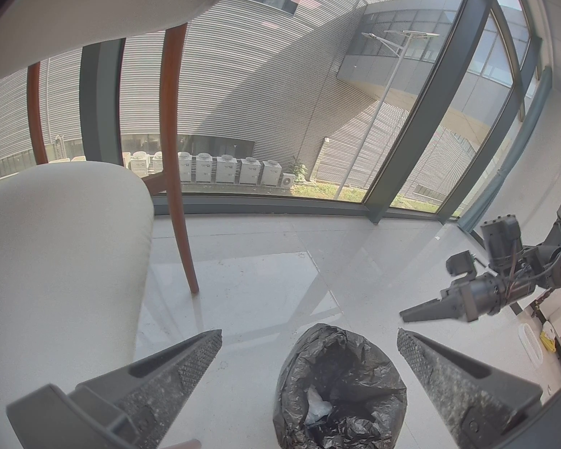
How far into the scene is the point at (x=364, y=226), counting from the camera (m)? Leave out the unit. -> 1.155
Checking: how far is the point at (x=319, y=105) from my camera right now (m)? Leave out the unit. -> 0.769
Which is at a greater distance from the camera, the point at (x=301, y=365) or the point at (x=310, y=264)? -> point at (x=310, y=264)
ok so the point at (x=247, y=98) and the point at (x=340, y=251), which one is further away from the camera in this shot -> point at (x=340, y=251)
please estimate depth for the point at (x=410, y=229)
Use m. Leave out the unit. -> 1.358
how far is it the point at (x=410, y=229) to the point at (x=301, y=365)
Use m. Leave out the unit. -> 1.551
